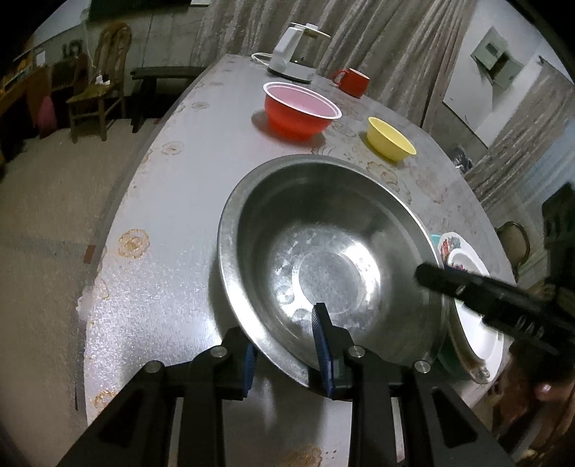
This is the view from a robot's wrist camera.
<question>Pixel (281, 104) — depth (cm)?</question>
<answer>About 22.2 centimeters</answer>
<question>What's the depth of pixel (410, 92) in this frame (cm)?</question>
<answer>About 127.3 centimeters</answer>
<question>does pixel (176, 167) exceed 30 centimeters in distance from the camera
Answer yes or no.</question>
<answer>No</answer>
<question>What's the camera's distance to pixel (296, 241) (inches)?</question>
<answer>About 7.0 inches</answer>
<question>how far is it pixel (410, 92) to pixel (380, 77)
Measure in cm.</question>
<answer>About 28.6 centimeters</answer>
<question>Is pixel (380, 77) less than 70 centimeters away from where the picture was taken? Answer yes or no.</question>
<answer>No</answer>
